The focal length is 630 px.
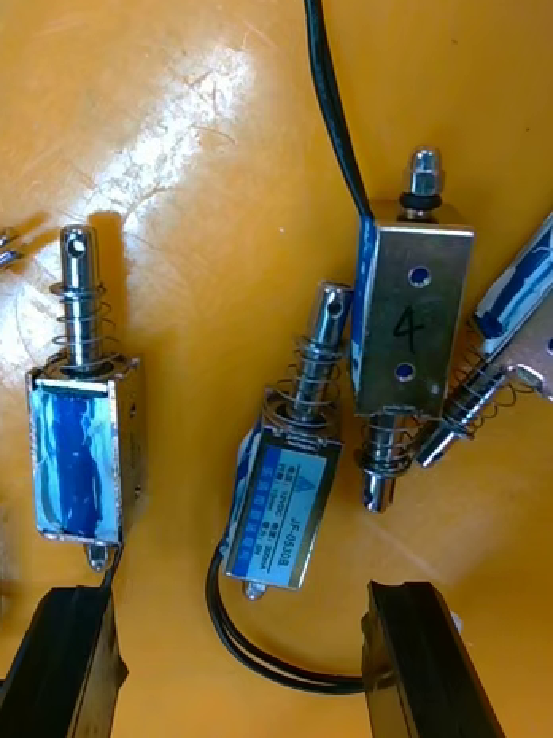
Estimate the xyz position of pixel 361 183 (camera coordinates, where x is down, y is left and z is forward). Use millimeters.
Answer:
(-28, -13, 93)

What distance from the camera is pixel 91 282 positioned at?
3.78 inches

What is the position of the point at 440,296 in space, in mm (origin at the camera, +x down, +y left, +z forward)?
(-10, -23, 88)

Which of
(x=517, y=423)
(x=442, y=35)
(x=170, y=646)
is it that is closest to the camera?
(x=442, y=35)

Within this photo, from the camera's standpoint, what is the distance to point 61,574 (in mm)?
128

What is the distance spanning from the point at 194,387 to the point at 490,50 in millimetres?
71

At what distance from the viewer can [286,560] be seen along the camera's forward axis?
10.8 centimetres

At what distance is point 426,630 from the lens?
9.3 cm

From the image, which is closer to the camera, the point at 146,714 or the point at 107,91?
the point at 107,91

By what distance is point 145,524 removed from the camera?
0.12 meters

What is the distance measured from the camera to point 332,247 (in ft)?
0.33

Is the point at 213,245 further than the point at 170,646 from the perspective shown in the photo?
No

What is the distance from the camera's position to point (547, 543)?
0.396ft

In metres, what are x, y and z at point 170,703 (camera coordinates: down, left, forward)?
(0.072, 0.023, 0.141)

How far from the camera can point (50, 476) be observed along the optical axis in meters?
0.10

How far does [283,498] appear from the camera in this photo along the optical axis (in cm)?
10.3

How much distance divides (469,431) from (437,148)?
4.5 centimetres

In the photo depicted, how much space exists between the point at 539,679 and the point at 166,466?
3.43 inches

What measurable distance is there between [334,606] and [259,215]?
0.08 meters

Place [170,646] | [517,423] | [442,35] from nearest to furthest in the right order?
[442,35], [517,423], [170,646]

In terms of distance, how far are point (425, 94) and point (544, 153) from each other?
0.066 feet

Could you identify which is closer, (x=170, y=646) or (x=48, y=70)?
(x=48, y=70)

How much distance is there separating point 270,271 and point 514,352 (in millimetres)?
39
